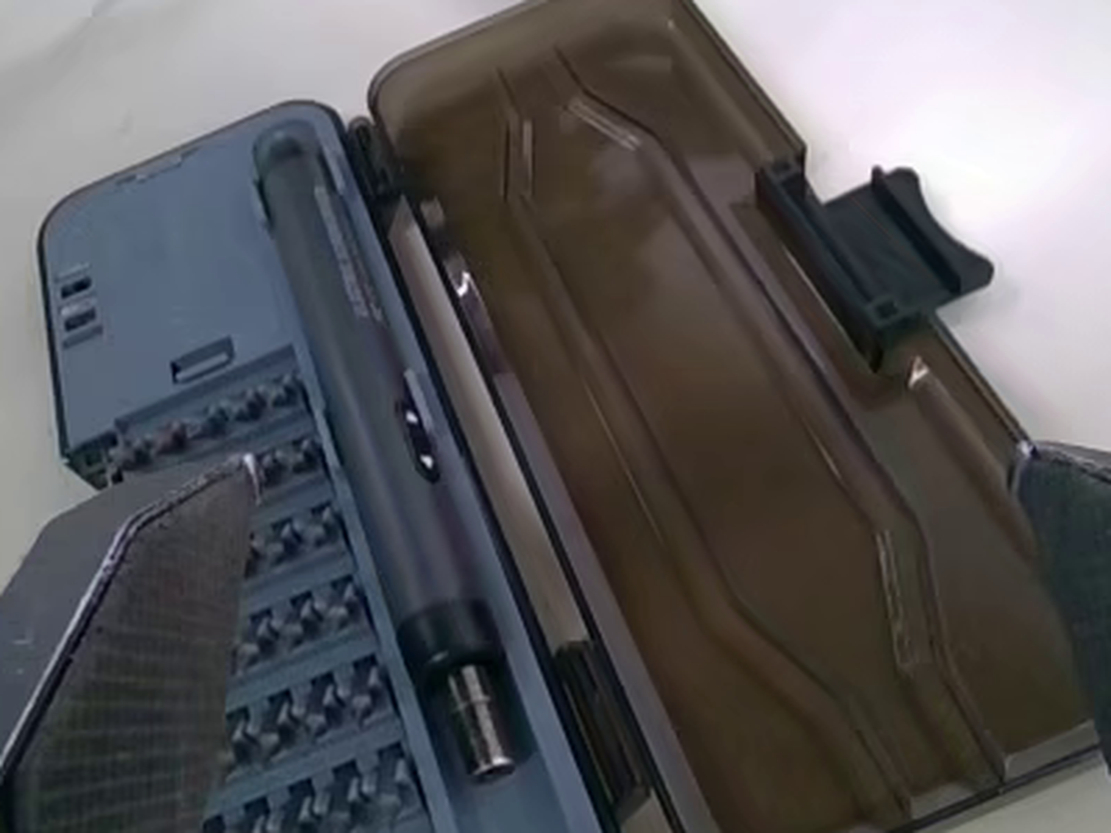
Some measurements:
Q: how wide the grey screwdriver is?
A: 1.7 centimetres
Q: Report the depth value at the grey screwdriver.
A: 18.4 centimetres
